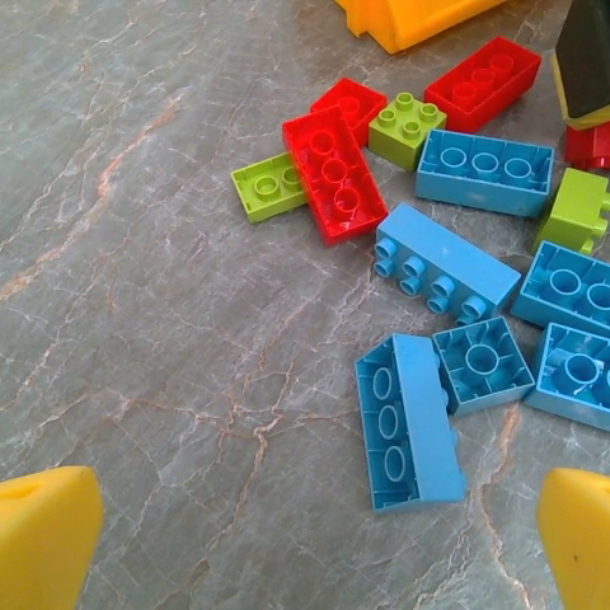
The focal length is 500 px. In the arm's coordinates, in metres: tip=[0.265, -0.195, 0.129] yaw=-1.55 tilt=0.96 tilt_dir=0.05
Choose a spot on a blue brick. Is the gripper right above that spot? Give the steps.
Blue brick: pixel (409, 437)
Going straight down, the gripper lands at: (339, 540)
Error right in the picture ≈ 0.028 m
Error up in the picture ≈ 0.030 m
Picture right, in the arm's axes = (cos(yaw), sin(yaw)) = (cos(-1.55), sin(-1.55)) = (0.021, -1.000)
Picture up, in the arm's axes = (-sin(yaw), cos(yaw)) = (1.000, 0.021)
Move = error right × picture right + error up × picture up = 0.028 × (0.021, -1.000) + 0.030 × (1.000, 0.021) = (0.031, -0.027) m
Target = tip + move = (0.265, -0.195) + (0.031, -0.027) = (0.296, -0.222) m
Length of the move = √(0.031² + (-0.027)²) = 0.041 m
Lined up (within 0.02 m)? 0.041 ≥ 0.02, so no
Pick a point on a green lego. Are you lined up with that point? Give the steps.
Green lego: pixel (398, 132)
Going straight down, the gripper lands at: (339, 540)
Error right in the picture ≈ 0.040 m
Error up in the picture ≈ 0.199 m
Picture right, in the arm's axes = (cos(yaw), sin(yaw)) = (cos(-1.55), sin(-1.55)) = (0.021, -1.000)
Picture up, in the arm's axes = (-sin(yaw), cos(yaw)) = (1.000, 0.021)
Move = error right × picture right + error up × picture up = 0.040 × (0.021, -1.000) + 0.199 × (1.000, 0.021) = (0.200, -0.036) m
Target = tip + move = (0.265, -0.195) + (0.200, -0.036) = (0.465, -0.231) m
Length of the move = √(0.200² + (-0.036)²) = 0.203 m
Lined up (within 0.02 m)? 0.203 ≥ 0.02, so no
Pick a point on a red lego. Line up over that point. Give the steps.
Red lego: pixel (493, 76)
Going straight down, the gripper lands at: (339, 540)
Error right in the picture ≈ 0.097 m
Error up in the picture ≈ 0.234 m
Picture right, in the arm's axes = (cos(yaw), sin(yaw)) = (cos(-1.55), sin(-1.55)) = (0.021, -1.000)
Picture up, in the arm's axes = (-sin(yaw), cos(yaw)) = (1.000, 0.021)
Move = error right × picture right + error up × picture up = 0.097 × (0.021, -1.000) + 0.234 × (1.000, 0.021) = (0.236, -0.092) m
Target = tip + move = (0.265, -0.195) + (0.236, -0.092) = (0.501, -0.287) m
Length of the move = √(0.236² + (-0.092)²) = 0.253 m
Lined up before moving (within 0.02 m)? 0.253 ≥ 0.02, so no
